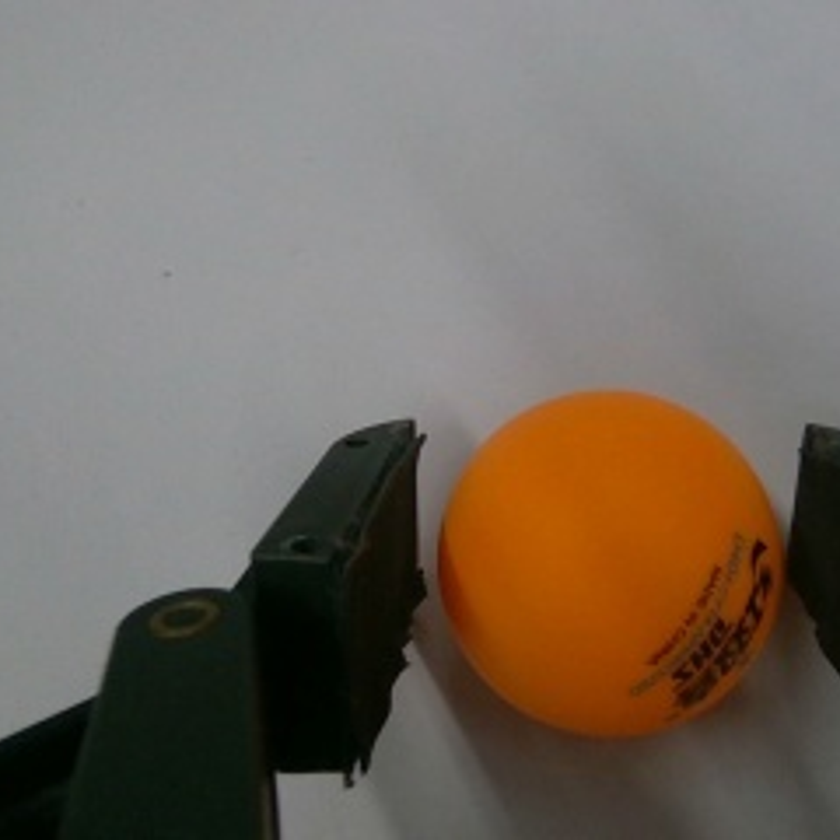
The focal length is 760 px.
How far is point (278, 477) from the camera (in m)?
0.12
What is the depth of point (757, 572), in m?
0.08
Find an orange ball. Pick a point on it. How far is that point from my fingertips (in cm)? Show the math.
Where the fingertips would meet: pixel (590, 478), depth ≈ 11.2 cm
Orange ball: pixel (610, 554), depth ≈ 7.4 cm
Ahead = object depth − fingertip depth = 7.4 − 11.2 = -3.8 cm
Right of the fingertips ≈ -0.1 cm
Down from the fingertips ≈ 0.5 cm
Distance = √(ahead² + right² + down²) = √((-3.8)² + (-0.1)² + 0.5²) = 3.8 cm
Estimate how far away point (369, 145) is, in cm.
13.5
